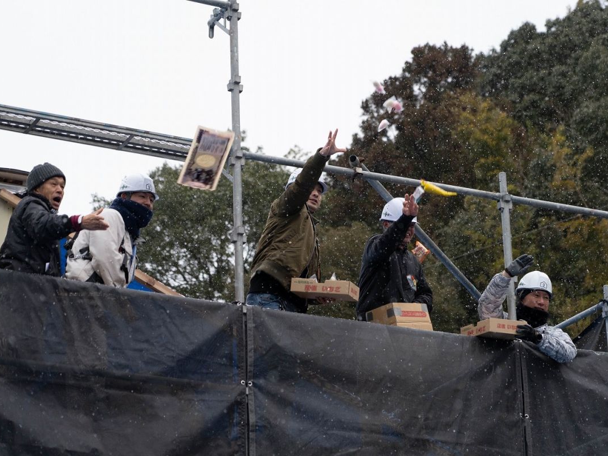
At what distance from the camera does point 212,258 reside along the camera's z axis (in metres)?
54.1

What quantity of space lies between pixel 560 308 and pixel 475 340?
95.8 feet

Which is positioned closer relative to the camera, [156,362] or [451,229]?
[156,362]

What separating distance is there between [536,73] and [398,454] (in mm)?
47175

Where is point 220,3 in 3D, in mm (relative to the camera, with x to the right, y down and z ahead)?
(-572, -1531, 12272)

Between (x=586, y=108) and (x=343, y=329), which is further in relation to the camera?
(x=586, y=108)

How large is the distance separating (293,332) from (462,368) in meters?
1.52

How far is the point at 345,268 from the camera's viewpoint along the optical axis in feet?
147

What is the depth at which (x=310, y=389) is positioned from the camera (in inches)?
361

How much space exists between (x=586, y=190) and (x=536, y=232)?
2602 mm

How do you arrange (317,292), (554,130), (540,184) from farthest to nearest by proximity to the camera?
(554,130)
(540,184)
(317,292)

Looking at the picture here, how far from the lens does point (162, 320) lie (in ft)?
28.0

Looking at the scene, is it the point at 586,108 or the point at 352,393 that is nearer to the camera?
the point at 352,393

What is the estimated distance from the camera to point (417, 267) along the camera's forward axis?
40.2 ft

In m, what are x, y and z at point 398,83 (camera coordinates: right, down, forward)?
(3.14, -4.79, 59.63)

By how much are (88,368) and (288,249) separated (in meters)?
3.05

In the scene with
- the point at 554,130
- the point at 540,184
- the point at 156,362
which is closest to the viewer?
the point at 156,362

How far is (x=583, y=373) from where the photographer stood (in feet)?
36.9

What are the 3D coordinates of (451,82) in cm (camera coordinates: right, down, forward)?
(491, -485, 5986)

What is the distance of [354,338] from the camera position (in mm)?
9594

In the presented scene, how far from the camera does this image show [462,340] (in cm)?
1046

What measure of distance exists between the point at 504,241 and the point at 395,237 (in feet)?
9.42

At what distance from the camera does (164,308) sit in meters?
8.55
